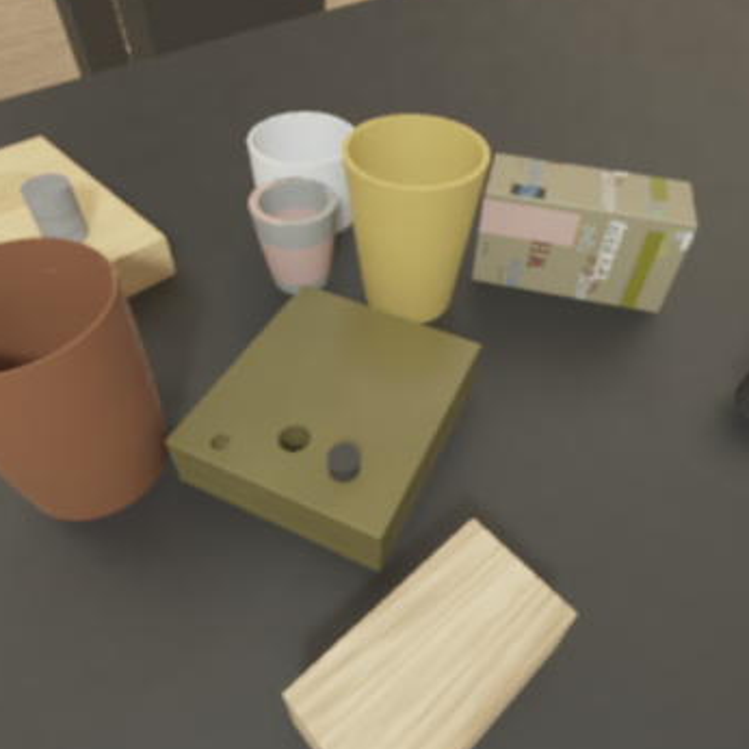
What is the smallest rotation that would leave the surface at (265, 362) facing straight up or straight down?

0°

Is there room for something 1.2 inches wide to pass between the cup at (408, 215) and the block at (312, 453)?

No

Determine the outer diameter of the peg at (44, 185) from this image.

1.0 inches

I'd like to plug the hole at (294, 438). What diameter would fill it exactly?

0.6 inches

